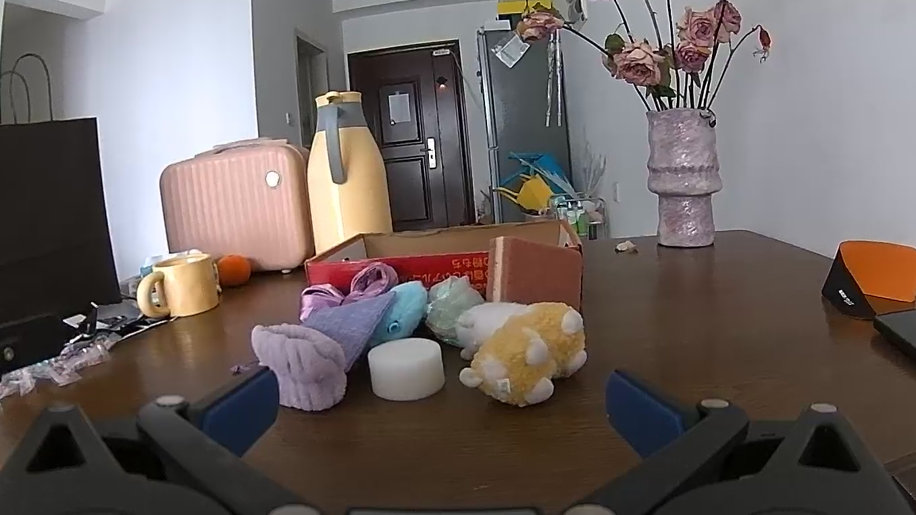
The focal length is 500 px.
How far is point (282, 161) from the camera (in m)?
0.86
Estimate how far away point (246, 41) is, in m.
2.87
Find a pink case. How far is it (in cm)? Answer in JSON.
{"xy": [238, 196], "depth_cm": 86.9}
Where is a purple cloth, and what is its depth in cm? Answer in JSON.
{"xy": [373, 278], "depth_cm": 55.4}
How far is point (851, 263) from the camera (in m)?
0.44
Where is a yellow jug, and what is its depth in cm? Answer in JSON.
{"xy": [347, 175], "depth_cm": 80.5}
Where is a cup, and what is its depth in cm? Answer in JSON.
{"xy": [182, 282], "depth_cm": 65.5}
